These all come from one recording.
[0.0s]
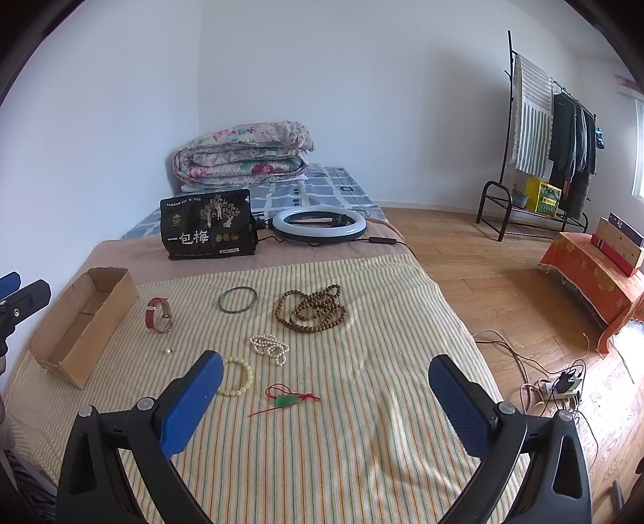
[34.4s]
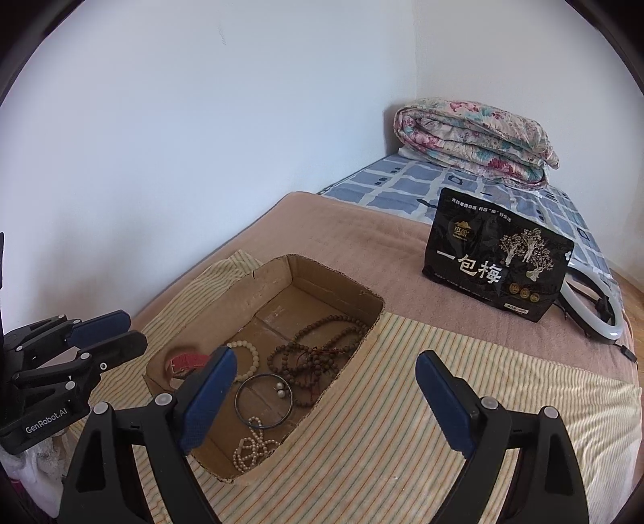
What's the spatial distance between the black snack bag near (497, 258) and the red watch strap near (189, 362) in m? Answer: 0.428
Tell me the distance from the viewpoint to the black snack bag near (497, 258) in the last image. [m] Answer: 0.303
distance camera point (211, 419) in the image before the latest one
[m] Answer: 0.235
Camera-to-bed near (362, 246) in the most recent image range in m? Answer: 0.464
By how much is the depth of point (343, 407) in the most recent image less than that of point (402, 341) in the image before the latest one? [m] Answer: 0.097
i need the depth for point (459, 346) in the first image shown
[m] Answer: 0.330
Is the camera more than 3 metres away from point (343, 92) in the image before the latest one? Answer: nope
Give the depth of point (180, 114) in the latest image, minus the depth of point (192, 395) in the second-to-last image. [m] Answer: 0.232
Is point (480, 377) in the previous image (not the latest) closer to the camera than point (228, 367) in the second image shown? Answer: nope
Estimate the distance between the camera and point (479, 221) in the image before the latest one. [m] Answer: 1.713
